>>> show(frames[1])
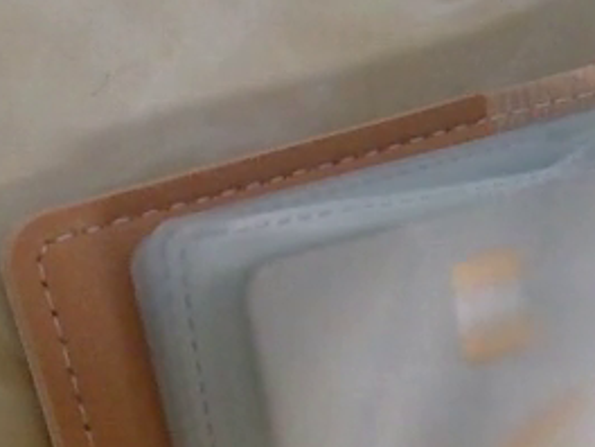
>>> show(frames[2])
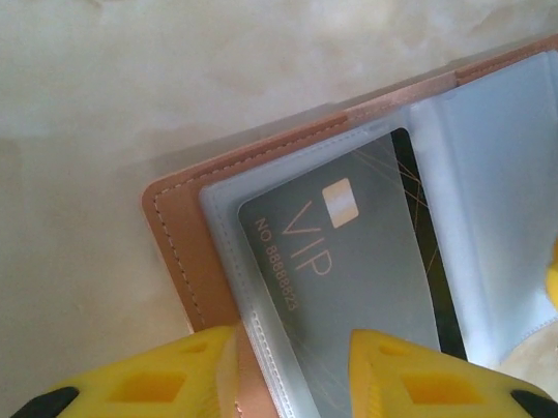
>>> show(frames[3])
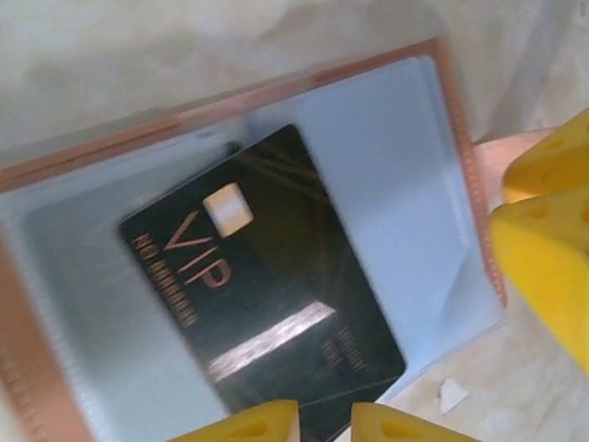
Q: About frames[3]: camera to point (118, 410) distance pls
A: I'd estimate 12.6 centimeters.
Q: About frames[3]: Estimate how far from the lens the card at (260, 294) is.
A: 14.3 centimeters from the camera.
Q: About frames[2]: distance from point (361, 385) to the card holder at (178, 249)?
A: 4.9 centimeters or so.
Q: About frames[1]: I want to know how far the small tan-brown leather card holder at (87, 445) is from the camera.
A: About 8.6 centimeters from the camera.
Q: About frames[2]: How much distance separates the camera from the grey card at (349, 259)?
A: About 10.7 centimeters.
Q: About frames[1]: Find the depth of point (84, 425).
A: About 8.7 centimeters.
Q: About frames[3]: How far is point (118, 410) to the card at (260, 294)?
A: Close to 4.3 centimeters.
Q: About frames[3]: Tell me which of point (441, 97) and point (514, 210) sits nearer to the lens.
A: I'd say point (514, 210).
